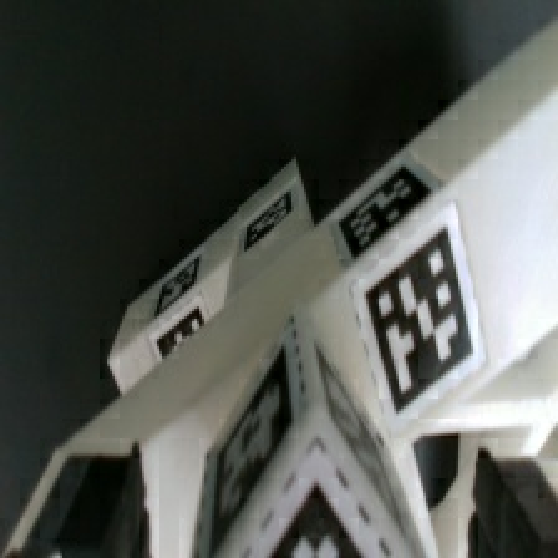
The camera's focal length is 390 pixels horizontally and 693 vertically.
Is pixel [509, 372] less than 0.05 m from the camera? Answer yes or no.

No.

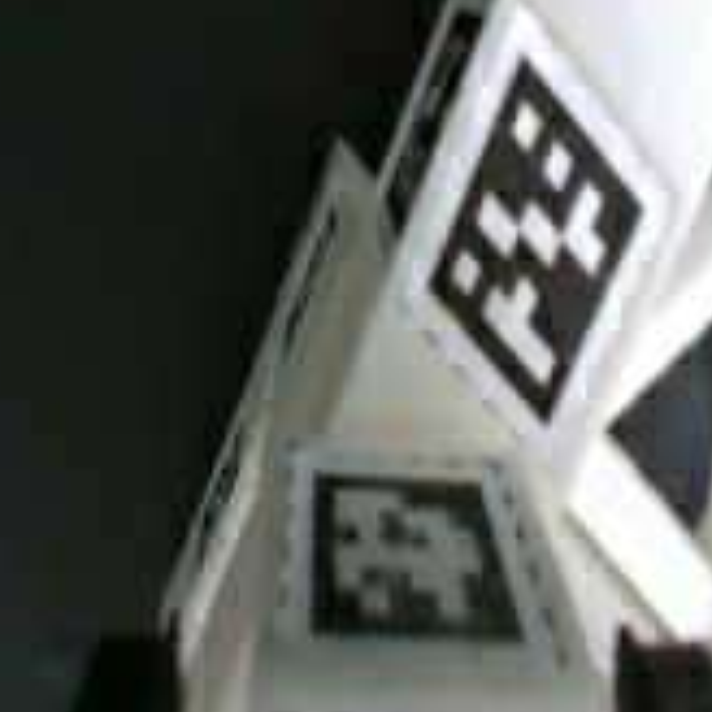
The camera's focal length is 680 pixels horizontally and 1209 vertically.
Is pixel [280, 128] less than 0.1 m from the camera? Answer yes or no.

No.

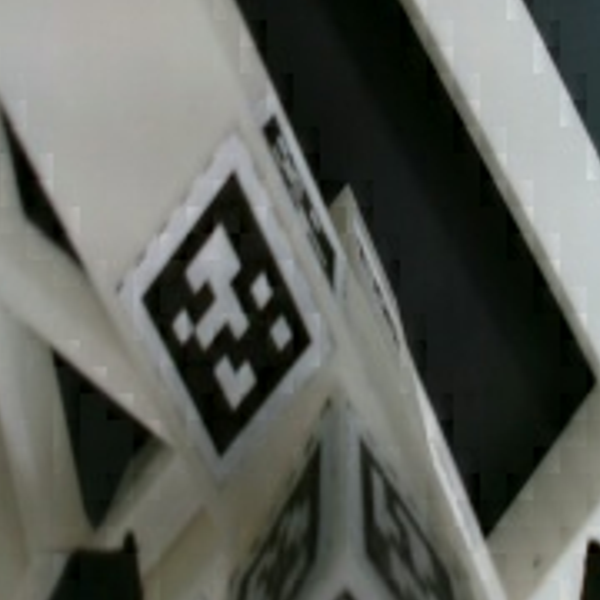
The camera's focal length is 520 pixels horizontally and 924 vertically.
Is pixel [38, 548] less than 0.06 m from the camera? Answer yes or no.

No.

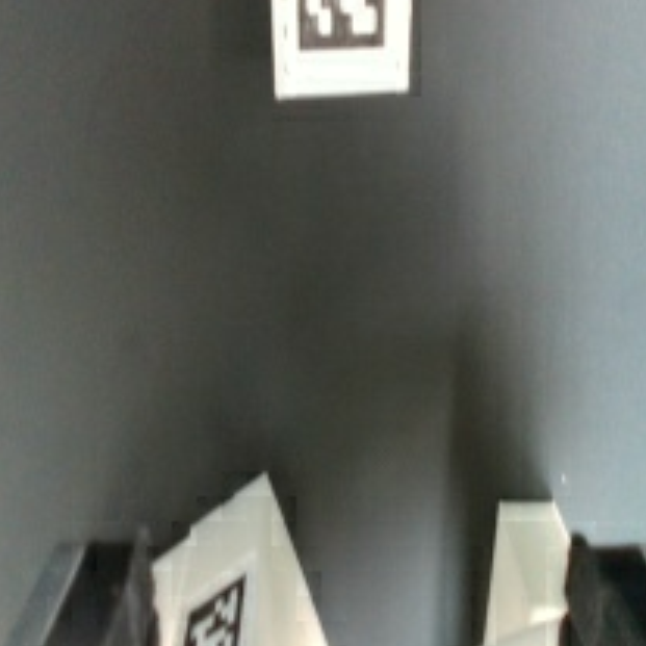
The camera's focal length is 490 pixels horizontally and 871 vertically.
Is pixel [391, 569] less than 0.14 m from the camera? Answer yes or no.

No.

